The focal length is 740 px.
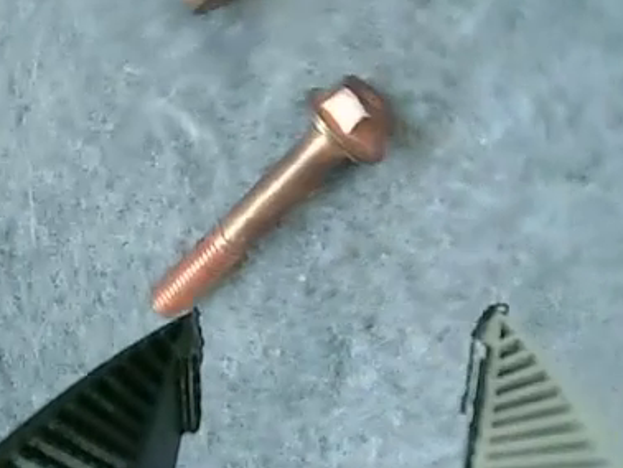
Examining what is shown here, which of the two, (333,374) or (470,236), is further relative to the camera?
(333,374)

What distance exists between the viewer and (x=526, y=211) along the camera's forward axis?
0.543 ft

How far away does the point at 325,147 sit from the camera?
0.526ft

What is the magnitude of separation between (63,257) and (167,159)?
0.140 feet

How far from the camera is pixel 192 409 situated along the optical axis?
12.2 centimetres

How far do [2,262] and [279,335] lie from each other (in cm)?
7.8

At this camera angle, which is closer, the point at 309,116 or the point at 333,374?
the point at 309,116

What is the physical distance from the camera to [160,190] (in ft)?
0.588

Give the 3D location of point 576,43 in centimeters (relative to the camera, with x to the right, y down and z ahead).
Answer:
(5.2, -3.8, 15.2)

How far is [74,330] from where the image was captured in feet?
0.656

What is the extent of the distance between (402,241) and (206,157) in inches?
1.96

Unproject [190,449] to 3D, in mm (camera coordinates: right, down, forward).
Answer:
(-34, 60, 208)

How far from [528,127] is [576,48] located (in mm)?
18

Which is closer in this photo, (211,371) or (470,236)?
(470,236)

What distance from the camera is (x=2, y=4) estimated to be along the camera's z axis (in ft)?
0.556

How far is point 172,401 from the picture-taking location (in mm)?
114

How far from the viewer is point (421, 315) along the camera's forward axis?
0.179 m
